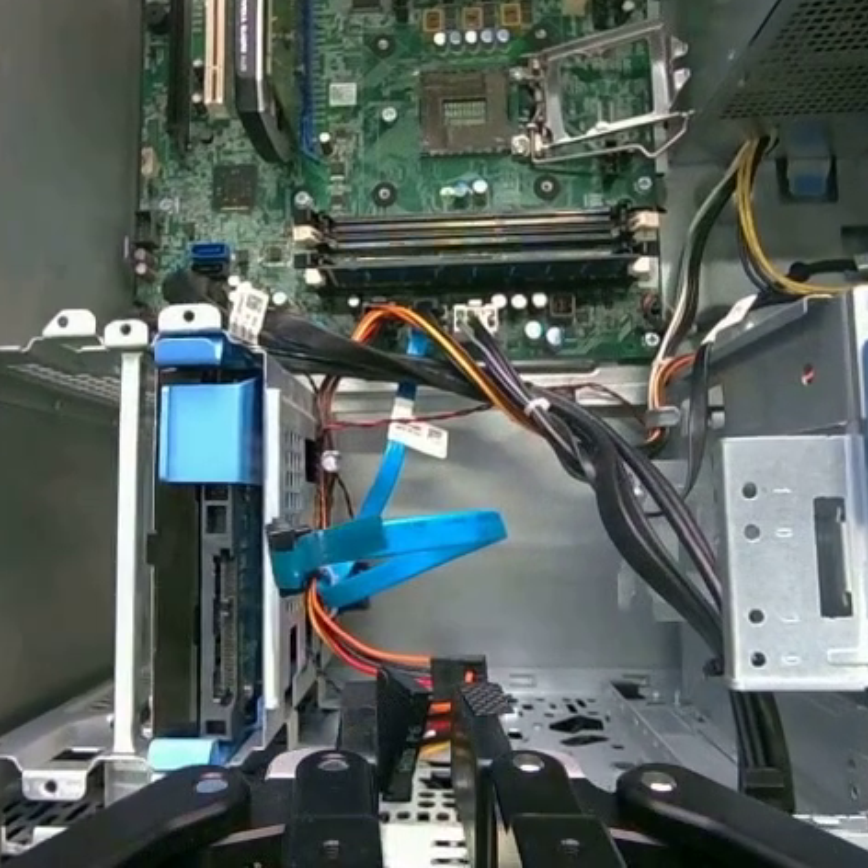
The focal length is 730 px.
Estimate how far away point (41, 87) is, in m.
0.252
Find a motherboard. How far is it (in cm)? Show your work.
Location: (344, 151)
Edge pixels: (142, 175), (657, 175)
Apparent size = 657 - 142 = 515 px
Physical size ≈ 24.1 cm
Distance = focal length × physical size / apparent size = 730 × 24.1 / 515 = 34.2 cm
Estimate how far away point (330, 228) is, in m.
0.331
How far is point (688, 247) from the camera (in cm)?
32.1
